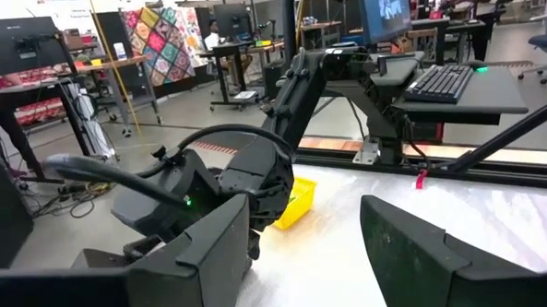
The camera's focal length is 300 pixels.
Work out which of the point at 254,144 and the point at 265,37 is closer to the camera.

point at 254,144

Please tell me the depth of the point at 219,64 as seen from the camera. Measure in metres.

4.56

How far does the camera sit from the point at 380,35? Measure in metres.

0.97

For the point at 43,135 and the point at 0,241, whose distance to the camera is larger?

point at 43,135

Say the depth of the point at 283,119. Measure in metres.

0.37

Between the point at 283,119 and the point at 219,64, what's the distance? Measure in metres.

4.47

